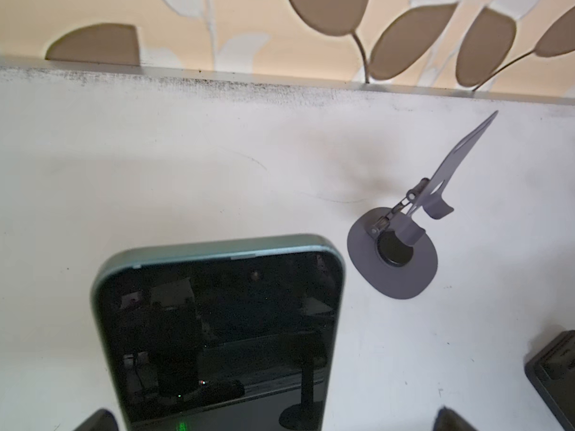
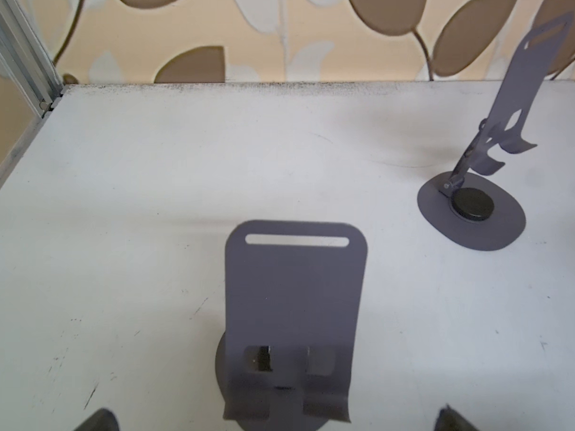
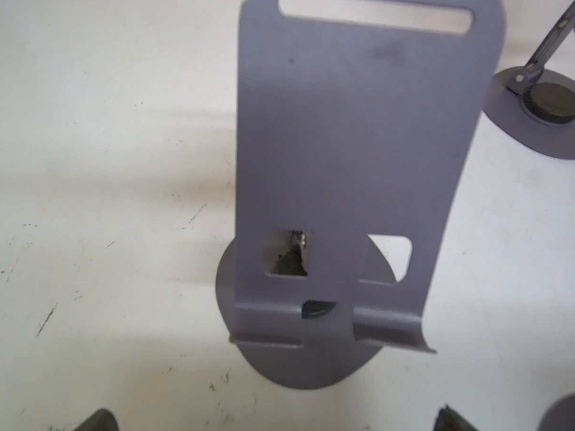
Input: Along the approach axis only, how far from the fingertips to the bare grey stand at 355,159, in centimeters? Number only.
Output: 1.5
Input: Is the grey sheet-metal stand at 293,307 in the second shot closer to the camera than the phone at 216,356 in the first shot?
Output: No
